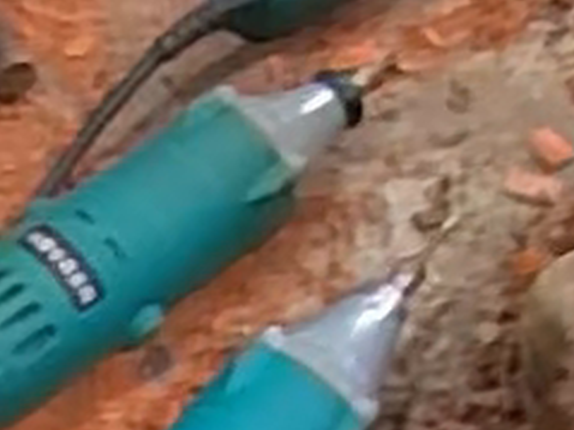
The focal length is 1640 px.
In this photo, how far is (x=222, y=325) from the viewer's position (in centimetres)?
57.1

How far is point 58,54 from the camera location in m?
0.67

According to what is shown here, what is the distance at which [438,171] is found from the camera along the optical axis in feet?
2.06

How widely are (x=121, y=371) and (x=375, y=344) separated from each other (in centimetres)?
9.1

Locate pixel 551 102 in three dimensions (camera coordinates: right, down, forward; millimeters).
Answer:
(105, -45, 656)

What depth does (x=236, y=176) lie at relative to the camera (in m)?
0.56

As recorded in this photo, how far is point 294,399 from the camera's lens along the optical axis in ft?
1.61

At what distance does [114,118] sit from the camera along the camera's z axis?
0.63 meters

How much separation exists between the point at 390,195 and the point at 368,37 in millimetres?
83

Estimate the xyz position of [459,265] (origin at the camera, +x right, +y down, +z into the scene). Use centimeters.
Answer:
(6.2, 1.8, 59.5)

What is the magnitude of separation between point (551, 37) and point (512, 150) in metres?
0.07

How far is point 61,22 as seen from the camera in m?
0.68

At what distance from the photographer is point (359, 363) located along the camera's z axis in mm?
514

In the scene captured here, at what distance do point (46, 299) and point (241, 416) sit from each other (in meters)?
0.08

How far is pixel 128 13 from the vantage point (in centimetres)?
68.5

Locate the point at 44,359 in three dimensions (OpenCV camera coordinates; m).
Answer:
(-0.077, 0.046, 0.517)
